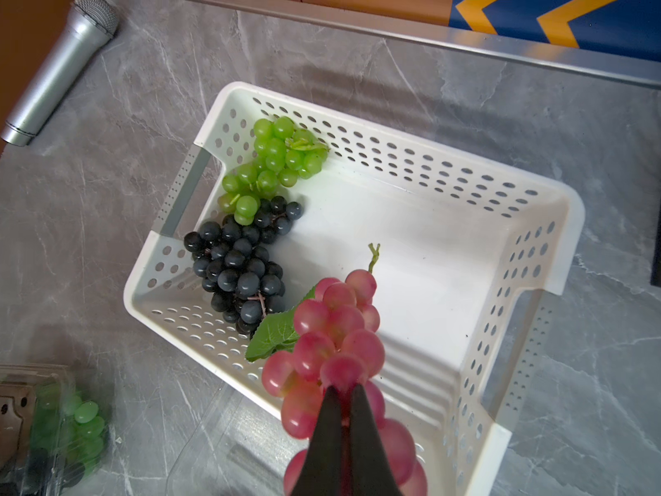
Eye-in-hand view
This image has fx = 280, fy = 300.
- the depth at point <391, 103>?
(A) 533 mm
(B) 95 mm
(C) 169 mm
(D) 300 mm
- D
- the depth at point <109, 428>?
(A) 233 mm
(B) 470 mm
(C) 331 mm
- C
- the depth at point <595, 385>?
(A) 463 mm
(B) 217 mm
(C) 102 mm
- B
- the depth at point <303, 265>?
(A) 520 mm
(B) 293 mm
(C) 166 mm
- B
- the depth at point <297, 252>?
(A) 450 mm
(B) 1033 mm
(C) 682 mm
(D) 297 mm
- D
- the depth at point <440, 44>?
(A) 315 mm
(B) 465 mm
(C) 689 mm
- A
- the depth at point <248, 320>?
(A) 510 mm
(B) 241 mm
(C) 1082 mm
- B
